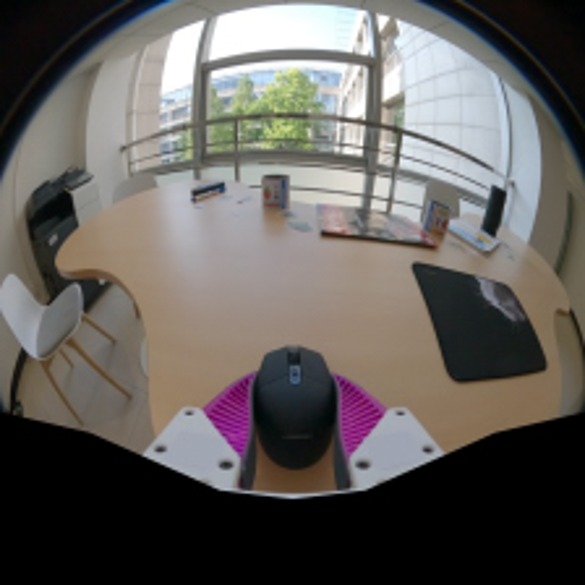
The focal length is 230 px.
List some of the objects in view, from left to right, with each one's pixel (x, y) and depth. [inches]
- white chair: [134, 184]; 44.3 in
- small card box: [275, 189]; 20.9 in
- small card box: [437, 215]; 18.8 in
- white chair: [440, 191]; 47.2 in

